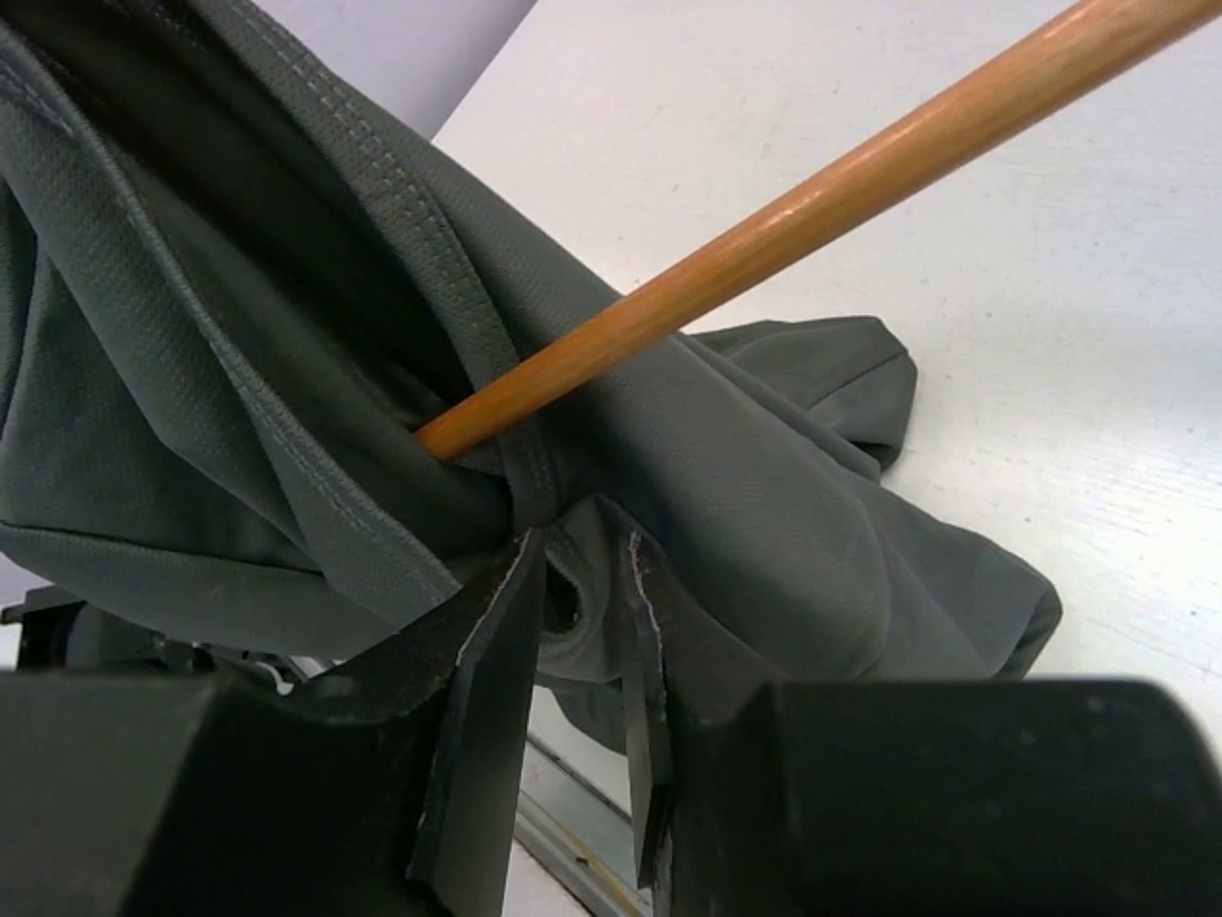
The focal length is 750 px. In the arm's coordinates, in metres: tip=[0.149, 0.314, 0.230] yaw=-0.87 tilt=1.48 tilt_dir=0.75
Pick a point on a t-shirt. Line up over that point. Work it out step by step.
T-shirt: at (783, 476)
Where the gripper would land: (616, 582)
Error right in the picture ≈ 0.034 m
Error up in the picture ≈ 0.031 m
Picture right, in the arm's axes = (cos(yaw), sin(yaw)) = (cos(-0.87), sin(-0.87)) = (0.645, -0.764)
Picture up, in the arm's axes = (-sin(yaw), cos(yaw)) = (0.764, 0.645)
Move = error right · picture right + error up · picture up = 0.034 · (0.645, -0.764) + 0.031 · (0.764, 0.645) = (0.046, -0.006) m
Target = tip + move = (0.149, 0.314) + (0.046, -0.006) = (0.195, 0.308) m
Length of the move = √(0.046² + (-0.006)²) = 0.046 m
Already lined up (within 0.02 m)? 0.046 ≥ 0.02, so no
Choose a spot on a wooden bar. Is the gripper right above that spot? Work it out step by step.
Wooden bar: at (800, 211)
Where the gripper would land: (616, 582)
Error right in the picture ≈ 0.060 m
Error up in the picture ≈ 0.020 m
Picture right, in the arm's axes = (cos(yaw), sin(yaw)) = (cos(-0.87), sin(-0.87)) = (0.645, -0.764)
Picture up, in the arm's axes = (-sin(yaw), cos(yaw)) = (0.764, 0.645)
Move = error right · picture right + error up · picture up = 0.060 · (0.645, -0.764) + 0.020 · (0.764, 0.645) = (0.054, -0.033) m
Target = tip + move = (0.149, 0.314) + (0.054, -0.033) = (0.203, 0.281) m
Length of the move = √(0.054² + (-0.033)²) = 0.063 m
Lined up (within 0.02 m)? 0.063 ≥ 0.02, so no
